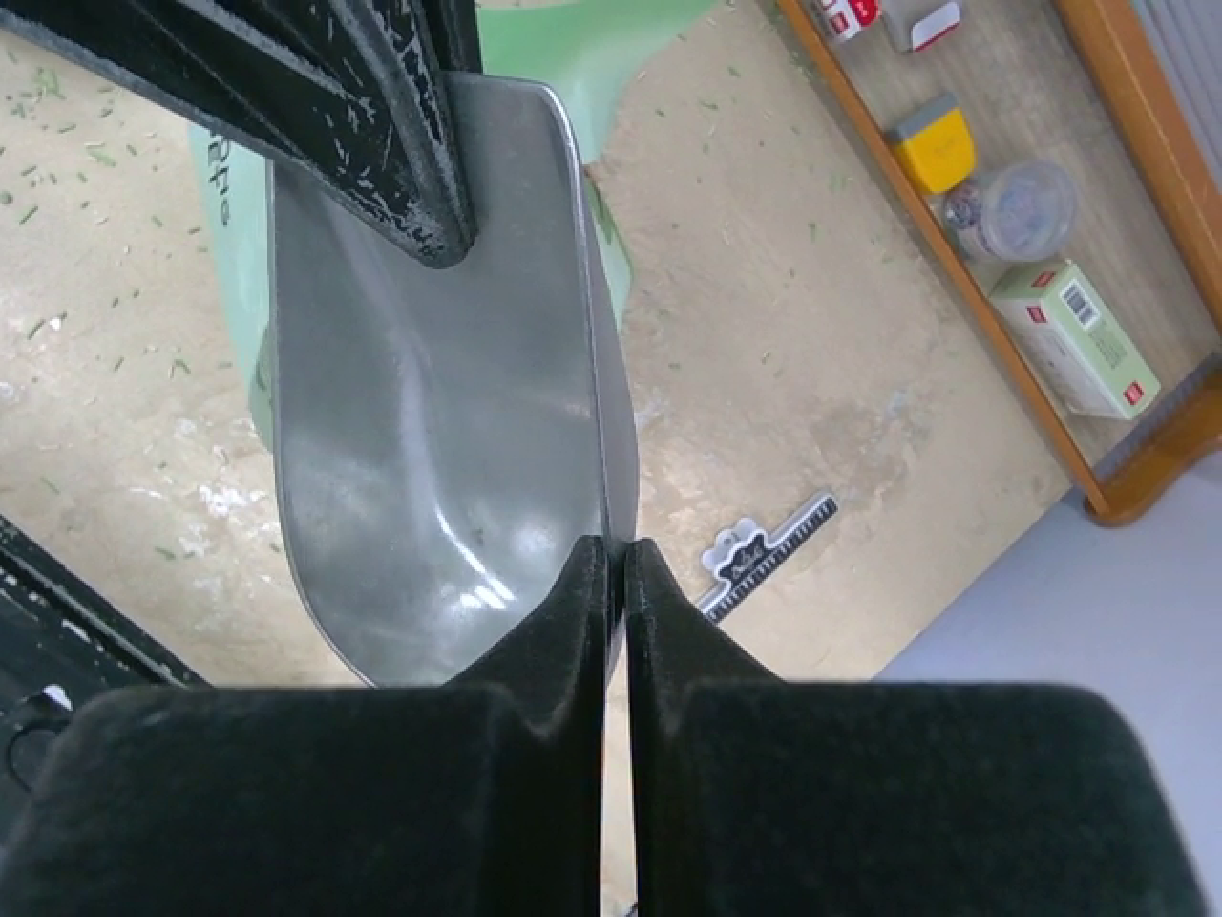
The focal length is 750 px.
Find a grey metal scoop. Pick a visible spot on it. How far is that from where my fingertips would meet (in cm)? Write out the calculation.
Where the fingertips would meet: pixel (617, 548), depth ~ 15.0 cm
Grey metal scoop: pixel (455, 438), depth ~ 17.1 cm
Ahead = object depth - fingertip depth = 17.1 - 15.0 = 2.1 cm
Right of the fingertips ~ -3.7 cm
Down from the fingertips ~ -2.3 cm
Total distance = sqrt(ahead**2 + right**2 + down**2) = sqrt(2.1**2 + (-3.7)**2 + (-2.3)**2) = 4.8 cm
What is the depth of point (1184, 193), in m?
0.365
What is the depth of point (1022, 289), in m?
0.489
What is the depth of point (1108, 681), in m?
0.472
